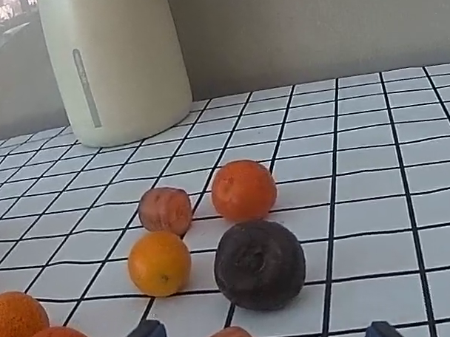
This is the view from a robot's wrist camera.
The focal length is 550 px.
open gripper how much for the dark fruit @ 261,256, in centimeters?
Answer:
That'd be about 4.3 cm.
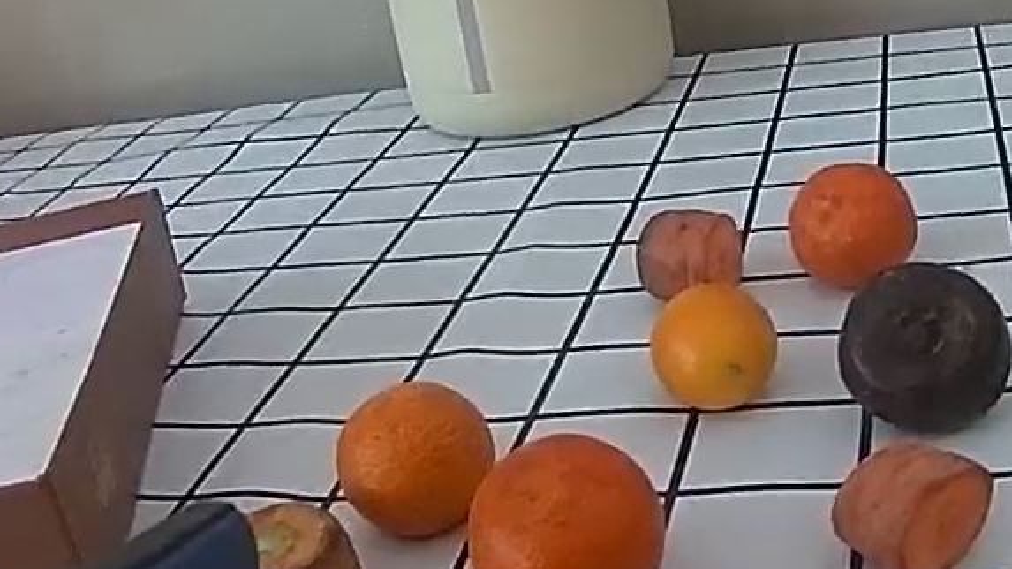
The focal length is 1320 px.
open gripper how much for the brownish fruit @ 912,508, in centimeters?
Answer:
That'd be about 3.0 cm.
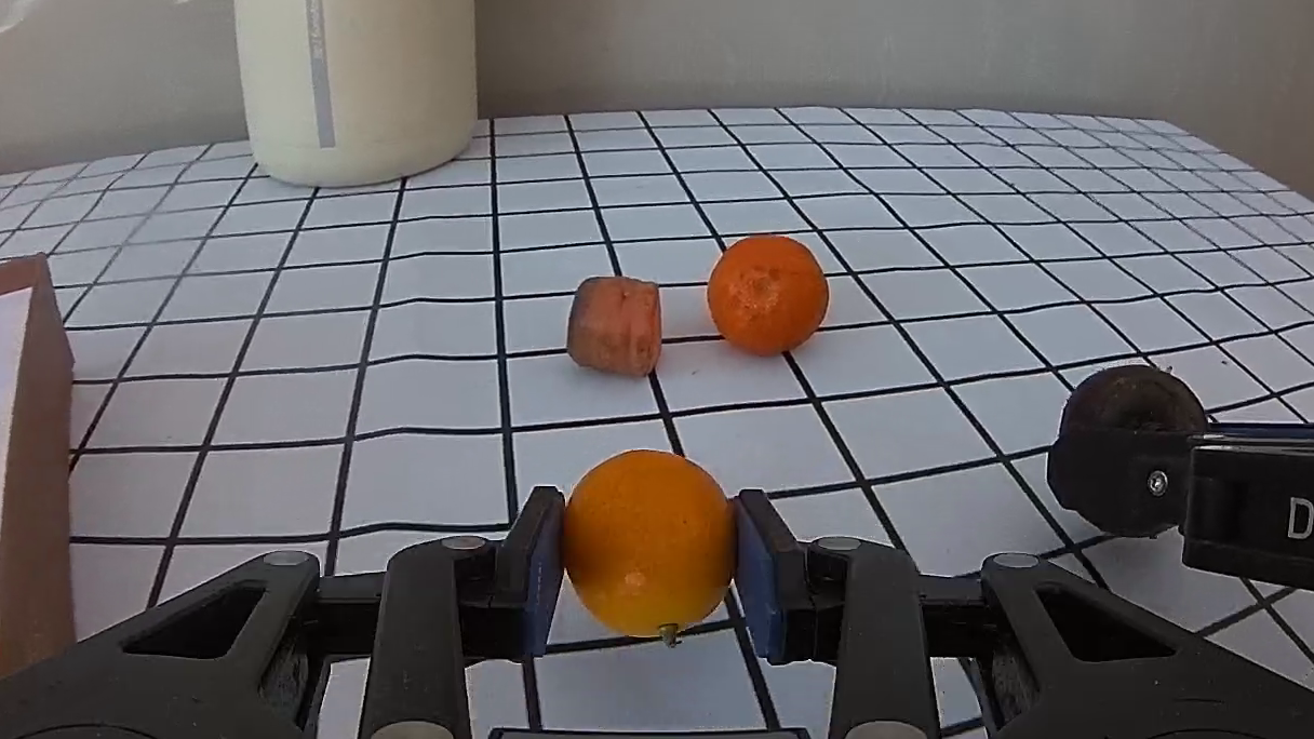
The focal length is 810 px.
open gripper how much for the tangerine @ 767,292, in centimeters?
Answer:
That'd be about 3.8 cm.
